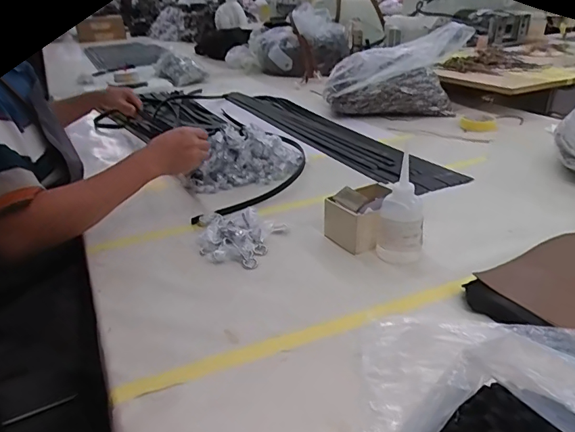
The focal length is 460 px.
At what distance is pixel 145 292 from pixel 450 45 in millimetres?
1193

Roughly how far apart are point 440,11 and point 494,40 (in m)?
0.30

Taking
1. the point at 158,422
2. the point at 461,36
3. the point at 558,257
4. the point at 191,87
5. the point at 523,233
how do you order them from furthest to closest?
the point at 191,87
the point at 461,36
the point at 523,233
the point at 558,257
the point at 158,422

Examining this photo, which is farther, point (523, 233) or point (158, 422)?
point (523, 233)

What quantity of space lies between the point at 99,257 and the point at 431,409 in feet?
1.72

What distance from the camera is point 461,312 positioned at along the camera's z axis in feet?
1.84

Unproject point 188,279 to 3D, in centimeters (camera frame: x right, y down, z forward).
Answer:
(-14.0, 8.9, 65.3)

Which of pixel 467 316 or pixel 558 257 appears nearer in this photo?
pixel 467 316

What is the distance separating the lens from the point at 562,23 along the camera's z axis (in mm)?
1770

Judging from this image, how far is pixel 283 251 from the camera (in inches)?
27.94

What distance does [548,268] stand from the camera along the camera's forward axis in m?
0.61

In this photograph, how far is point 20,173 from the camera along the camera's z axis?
625 millimetres

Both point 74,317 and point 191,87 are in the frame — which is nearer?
point 74,317

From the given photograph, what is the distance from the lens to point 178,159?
0.77 meters

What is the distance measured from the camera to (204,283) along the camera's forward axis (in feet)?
2.12

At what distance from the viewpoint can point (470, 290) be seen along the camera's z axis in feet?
1.93

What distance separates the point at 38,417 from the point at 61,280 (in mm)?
703

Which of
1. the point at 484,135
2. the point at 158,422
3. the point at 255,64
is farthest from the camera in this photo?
the point at 255,64

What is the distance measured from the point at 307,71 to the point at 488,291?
1.40m

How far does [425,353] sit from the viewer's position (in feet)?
1.52

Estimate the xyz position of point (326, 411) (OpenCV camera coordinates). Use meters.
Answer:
(0.037, 0.185, 0.440)

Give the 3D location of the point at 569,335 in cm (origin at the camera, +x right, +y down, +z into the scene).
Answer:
(29.9, 12.7, 49.1)

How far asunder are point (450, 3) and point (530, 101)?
619 millimetres
